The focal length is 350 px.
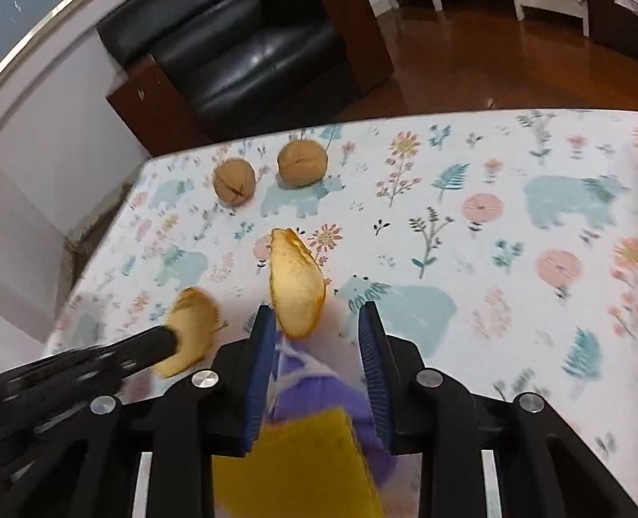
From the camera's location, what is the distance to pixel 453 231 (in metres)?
0.18

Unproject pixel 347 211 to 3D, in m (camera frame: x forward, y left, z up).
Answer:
(0.221, -0.018, 0.031)

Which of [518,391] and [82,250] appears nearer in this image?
[518,391]

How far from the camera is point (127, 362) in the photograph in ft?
0.53

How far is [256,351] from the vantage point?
93 mm

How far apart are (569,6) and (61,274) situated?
8.544 ft

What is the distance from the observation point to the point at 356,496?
0.11 meters

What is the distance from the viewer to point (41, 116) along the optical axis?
1143 mm

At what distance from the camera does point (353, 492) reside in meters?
0.11

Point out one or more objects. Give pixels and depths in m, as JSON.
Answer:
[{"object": "purple wrapper", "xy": [315, 389], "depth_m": 0.140}]

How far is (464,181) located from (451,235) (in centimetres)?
4.0

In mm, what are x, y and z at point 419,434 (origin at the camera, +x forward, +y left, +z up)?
(69, -22, -40)

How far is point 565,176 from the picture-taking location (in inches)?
6.34

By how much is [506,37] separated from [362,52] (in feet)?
2.30

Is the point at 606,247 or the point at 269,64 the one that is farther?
the point at 269,64

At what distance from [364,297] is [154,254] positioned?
204 mm

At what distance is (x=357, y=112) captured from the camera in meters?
1.17

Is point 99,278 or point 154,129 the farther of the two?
point 154,129
